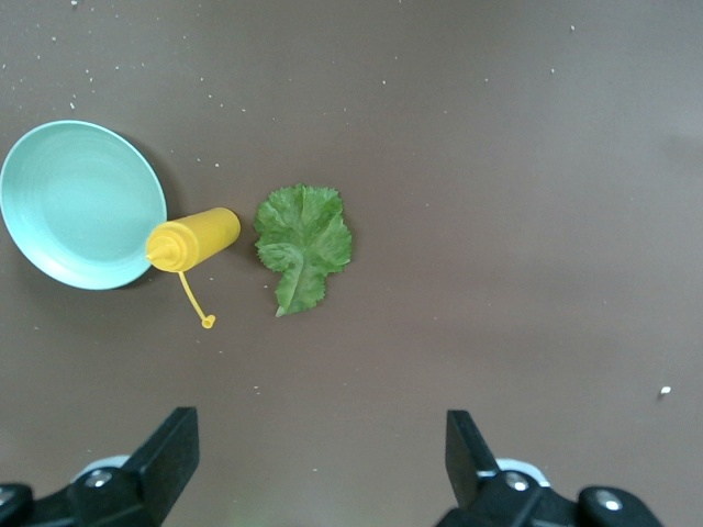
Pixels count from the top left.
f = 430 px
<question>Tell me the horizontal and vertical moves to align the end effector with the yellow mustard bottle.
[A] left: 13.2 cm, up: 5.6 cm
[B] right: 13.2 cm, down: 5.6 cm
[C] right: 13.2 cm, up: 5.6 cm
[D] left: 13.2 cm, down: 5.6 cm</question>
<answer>[A] left: 13.2 cm, up: 5.6 cm</answer>
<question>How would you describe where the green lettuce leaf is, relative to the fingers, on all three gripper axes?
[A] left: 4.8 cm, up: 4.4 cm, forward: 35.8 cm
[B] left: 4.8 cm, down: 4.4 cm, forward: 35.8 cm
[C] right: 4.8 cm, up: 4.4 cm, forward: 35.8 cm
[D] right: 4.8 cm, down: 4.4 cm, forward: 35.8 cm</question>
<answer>[A] left: 4.8 cm, up: 4.4 cm, forward: 35.8 cm</answer>
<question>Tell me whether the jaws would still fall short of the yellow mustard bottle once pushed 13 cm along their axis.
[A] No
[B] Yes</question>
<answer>[B] Yes</answer>
